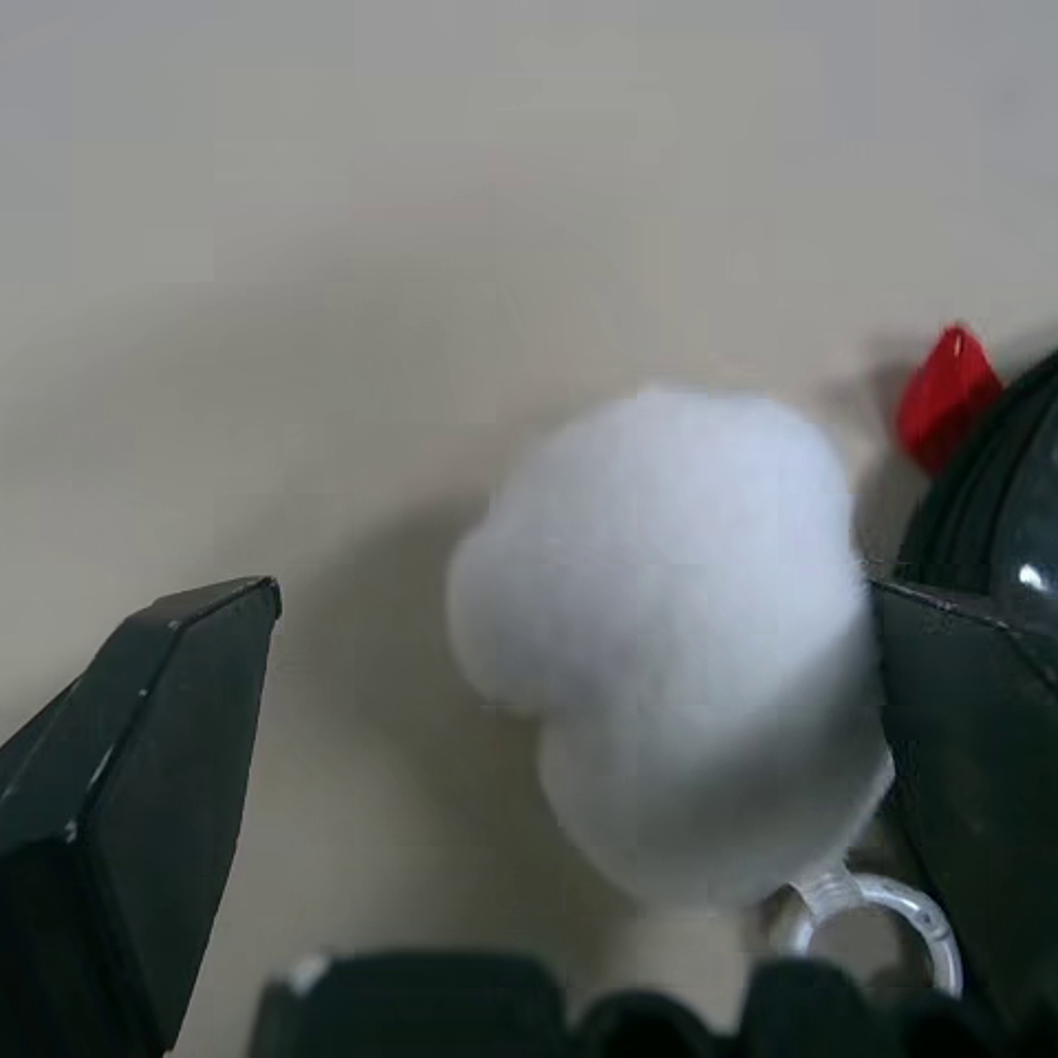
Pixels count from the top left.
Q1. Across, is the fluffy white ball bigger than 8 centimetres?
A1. No

